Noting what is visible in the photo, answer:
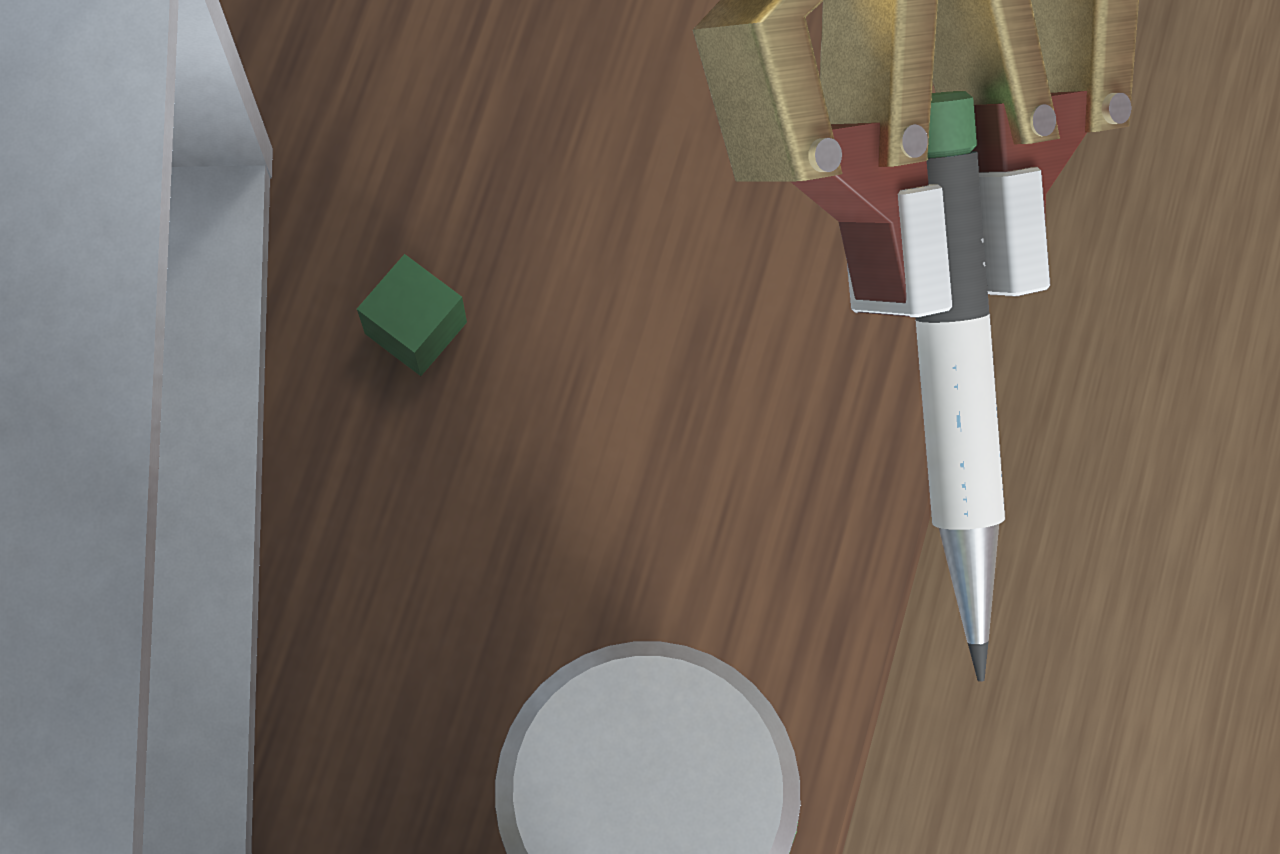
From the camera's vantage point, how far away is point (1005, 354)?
1.45 metres

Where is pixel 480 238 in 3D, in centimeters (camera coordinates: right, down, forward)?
(-4.7, -5.5, 62.6)

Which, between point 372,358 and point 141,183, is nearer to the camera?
point 141,183

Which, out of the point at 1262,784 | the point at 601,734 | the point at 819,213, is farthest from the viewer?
the point at 1262,784

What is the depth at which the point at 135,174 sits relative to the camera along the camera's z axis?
473 mm

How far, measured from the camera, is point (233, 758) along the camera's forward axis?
0.57 meters

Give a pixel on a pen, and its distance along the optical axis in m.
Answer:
[962, 380], 0.310 m

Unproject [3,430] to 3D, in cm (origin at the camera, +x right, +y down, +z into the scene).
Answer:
(-13.5, 0.1, 45.5)

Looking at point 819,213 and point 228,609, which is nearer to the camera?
point 228,609

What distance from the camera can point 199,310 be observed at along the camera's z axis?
60.8cm

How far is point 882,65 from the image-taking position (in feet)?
0.97

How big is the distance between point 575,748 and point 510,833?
23 mm

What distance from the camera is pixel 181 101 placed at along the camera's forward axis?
22.85 inches

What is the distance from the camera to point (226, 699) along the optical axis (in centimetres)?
57.6

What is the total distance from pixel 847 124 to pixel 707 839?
0.669ft

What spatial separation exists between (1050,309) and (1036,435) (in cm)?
9.1

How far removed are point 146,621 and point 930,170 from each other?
217 mm

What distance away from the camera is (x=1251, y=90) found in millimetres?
1512
